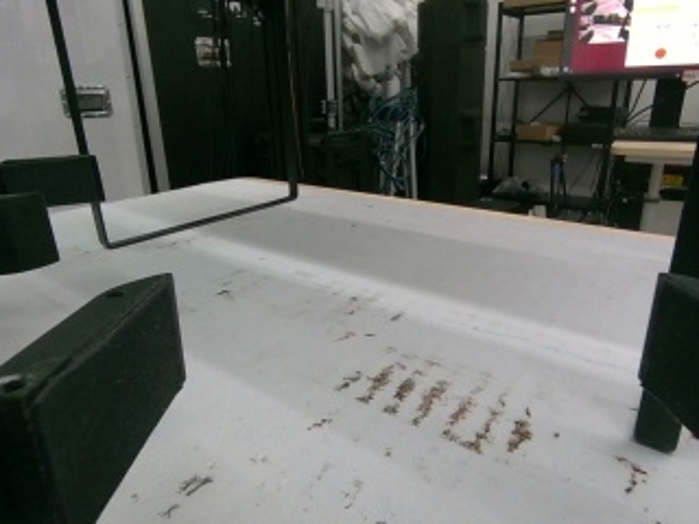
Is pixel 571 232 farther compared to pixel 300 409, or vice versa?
pixel 571 232

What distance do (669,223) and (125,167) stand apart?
187.2cm

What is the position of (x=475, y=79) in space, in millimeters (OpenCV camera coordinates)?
(636, -922, 2370)

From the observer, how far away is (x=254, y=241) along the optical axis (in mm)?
370

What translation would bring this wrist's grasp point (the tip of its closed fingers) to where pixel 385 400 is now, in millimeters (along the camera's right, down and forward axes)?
(1, 46, 65)

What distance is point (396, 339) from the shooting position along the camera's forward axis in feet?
0.722

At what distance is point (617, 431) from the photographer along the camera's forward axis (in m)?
0.156

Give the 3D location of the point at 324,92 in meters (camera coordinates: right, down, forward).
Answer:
(-0.125, -0.856, 2.403)

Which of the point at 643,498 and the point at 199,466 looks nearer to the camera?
the point at 643,498

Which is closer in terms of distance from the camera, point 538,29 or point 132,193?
point 132,193

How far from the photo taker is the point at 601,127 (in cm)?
251.8

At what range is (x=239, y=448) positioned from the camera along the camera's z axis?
157mm

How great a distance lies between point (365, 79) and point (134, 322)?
104.03 inches

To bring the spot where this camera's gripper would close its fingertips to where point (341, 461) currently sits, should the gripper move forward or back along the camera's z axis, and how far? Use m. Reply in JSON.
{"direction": "forward", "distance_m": 0.037}

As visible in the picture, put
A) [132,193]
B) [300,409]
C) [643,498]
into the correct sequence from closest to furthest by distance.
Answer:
[643,498]
[300,409]
[132,193]

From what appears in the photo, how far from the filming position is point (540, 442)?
0.503 feet

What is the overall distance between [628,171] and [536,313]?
4.985ft

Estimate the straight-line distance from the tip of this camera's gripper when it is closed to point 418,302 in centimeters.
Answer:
14.9

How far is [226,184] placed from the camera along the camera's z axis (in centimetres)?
60.6

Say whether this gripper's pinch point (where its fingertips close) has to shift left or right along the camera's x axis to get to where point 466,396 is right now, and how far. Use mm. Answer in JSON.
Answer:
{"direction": "right", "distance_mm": 31}

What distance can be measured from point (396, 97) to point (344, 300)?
2.267 meters

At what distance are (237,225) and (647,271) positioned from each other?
313 mm

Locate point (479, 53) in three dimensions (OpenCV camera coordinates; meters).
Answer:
(0.653, -1.048, 2.351)

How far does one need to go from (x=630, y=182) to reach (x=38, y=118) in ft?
6.375

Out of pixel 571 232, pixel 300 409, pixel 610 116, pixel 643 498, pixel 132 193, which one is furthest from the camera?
pixel 610 116

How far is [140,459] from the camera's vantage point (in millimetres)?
154

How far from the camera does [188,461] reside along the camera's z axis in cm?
15.3
